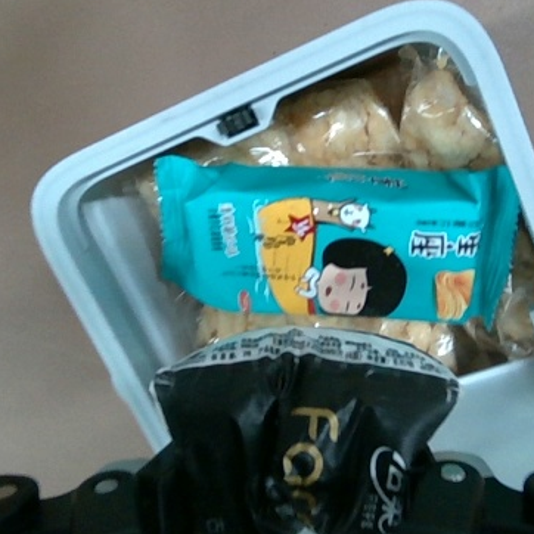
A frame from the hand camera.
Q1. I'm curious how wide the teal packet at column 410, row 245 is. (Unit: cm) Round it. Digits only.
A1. 5

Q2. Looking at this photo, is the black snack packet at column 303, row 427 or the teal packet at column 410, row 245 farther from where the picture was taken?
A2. teal packet

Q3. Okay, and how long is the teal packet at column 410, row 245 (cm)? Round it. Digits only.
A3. 11

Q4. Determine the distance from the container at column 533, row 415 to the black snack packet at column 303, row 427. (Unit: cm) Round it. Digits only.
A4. 9

